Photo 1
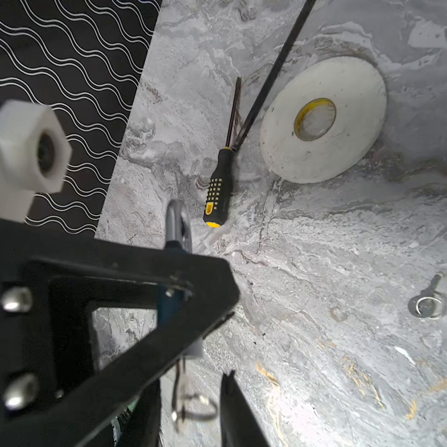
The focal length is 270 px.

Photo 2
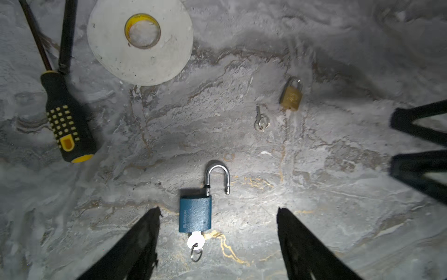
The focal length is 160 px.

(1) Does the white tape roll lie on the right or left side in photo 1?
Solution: Right
